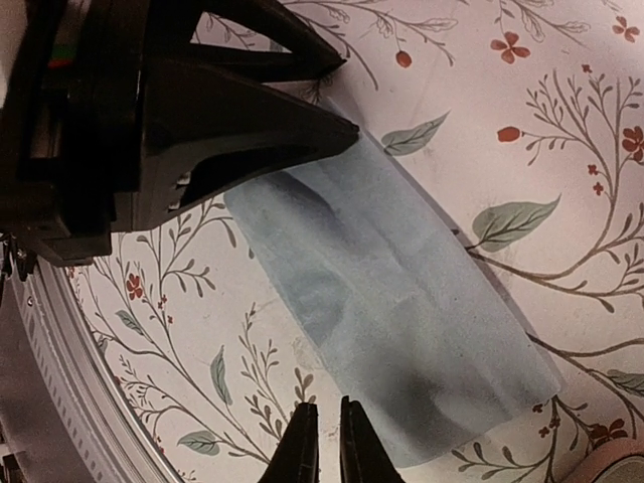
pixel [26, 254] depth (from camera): 0.247m
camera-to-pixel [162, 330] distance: 0.163m
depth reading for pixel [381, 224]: 0.118m
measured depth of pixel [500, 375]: 0.096m
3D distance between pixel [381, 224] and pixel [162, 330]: 0.126m
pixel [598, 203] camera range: 0.088m
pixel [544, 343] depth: 0.093m
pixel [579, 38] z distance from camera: 0.089m
